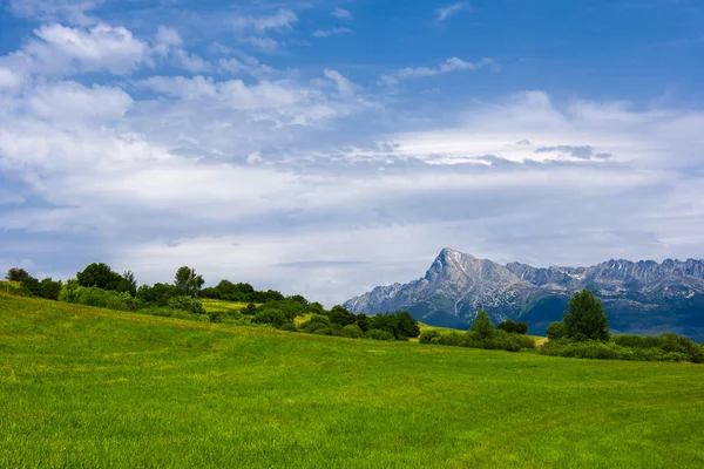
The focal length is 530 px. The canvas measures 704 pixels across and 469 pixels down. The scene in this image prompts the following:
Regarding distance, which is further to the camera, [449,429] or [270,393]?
[270,393]

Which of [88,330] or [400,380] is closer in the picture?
[400,380]

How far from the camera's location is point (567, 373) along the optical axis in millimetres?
58500

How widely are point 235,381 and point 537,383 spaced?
89.7 ft

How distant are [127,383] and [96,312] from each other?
3923 cm

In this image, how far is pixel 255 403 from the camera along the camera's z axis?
29641mm

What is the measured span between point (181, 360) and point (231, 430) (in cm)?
2742

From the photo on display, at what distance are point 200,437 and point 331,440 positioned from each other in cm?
534

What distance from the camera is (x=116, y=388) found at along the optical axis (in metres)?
30.5

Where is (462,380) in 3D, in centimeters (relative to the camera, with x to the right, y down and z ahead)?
(973, 1282, 4647)

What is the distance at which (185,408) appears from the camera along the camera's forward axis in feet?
86.5

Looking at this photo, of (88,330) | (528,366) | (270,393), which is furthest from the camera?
(528,366)

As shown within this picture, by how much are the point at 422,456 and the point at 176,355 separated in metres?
34.7

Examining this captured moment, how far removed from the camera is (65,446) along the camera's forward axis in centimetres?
1719

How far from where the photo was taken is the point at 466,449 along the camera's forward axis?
22.6 meters

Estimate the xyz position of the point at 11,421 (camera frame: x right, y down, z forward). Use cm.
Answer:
(-1272, 698, 1977)

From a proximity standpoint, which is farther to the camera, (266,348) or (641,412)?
(266,348)

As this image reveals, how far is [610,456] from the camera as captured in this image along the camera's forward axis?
22.7 m

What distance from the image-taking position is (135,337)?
5541 cm

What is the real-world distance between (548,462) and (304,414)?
1208 cm

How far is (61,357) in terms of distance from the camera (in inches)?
1629

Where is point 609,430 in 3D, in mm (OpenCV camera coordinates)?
(13934, 10633, 28656)

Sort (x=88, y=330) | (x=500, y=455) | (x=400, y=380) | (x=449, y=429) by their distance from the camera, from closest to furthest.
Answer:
(x=500, y=455)
(x=449, y=429)
(x=400, y=380)
(x=88, y=330)
